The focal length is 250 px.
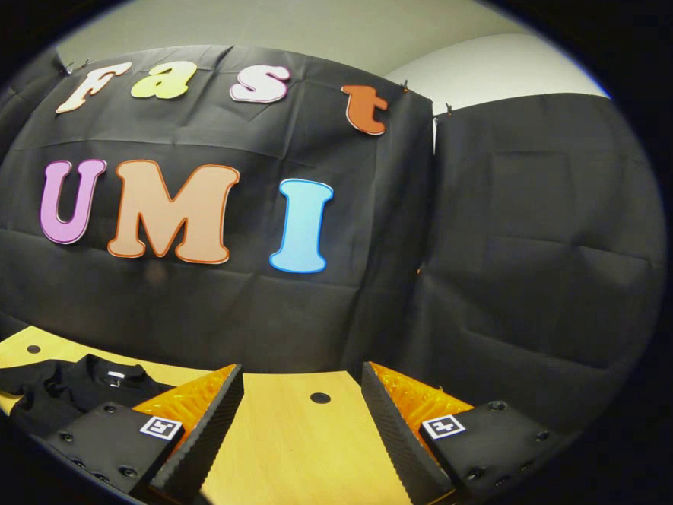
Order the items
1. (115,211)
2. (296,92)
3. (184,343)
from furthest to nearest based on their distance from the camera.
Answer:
(296,92)
(184,343)
(115,211)

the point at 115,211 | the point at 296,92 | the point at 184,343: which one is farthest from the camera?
the point at 296,92

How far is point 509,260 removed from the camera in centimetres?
73.2

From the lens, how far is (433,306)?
3.115ft

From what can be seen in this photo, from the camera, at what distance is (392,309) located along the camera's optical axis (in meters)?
0.953

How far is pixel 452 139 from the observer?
99.7cm

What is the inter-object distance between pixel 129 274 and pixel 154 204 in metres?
0.242

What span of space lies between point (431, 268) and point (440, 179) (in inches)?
17.64

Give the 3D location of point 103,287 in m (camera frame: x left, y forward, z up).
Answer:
(0.671, 0.485, -0.094)

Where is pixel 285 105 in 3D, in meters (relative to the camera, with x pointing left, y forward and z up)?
(0.152, 0.736, 0.597)

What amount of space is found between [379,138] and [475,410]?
1.054 metres

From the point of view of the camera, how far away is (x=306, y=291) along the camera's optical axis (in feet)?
2.563

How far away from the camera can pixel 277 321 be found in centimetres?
73.8

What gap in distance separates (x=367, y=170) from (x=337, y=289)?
50.0 cm

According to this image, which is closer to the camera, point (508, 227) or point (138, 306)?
point (138, 306)

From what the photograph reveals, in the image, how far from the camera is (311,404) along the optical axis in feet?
1.848

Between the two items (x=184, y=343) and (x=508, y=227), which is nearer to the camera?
(x=184, y=343)

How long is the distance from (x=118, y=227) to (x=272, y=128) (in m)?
0.590

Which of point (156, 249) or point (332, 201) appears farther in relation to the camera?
point (332, 201)

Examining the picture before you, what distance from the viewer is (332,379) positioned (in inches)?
29.14

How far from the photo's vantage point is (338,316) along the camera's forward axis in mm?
832

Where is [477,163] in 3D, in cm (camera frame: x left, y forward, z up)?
(-61.0, 88.7, 43.5)

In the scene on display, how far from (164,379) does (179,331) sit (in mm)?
181
